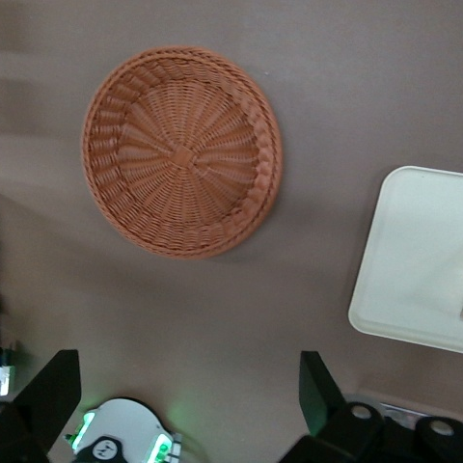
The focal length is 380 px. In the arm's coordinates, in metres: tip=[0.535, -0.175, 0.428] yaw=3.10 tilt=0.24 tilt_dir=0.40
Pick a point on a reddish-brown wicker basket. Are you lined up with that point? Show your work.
Reddish-brown wicker basket: pixel (183, 152)
Going straight down, the gripper lands at: (268, 204)
Gap right in the picture ≈ -0.130 m
Gap up in the picture ≈ 0.067 m
Picture right, in the arm's axes = (cos(yaw), sin(yaw)) = (cos(3.10), sin(3.10)) = (-0.999, 0.042)
Picture up, in the arm's axes = (-sin(yaw), cos(yaw)) = (-0.042, -0.999)
Move = gap right × picture right + gap up × picture up = -0.130 × (-0.999, 0.042) + 0.067 × (-0.042, -0.999) = (0.127, -0.072) m
New position = tip + move = (0.535, -0.175) + (0.127, -0.072) = (0.662, -0.247) m
Distance to move = √(0.127² + (-0.072)²) = 0.146 m
Lined up (within 0.02 m)? 0.146 ≥ 0.02, so no
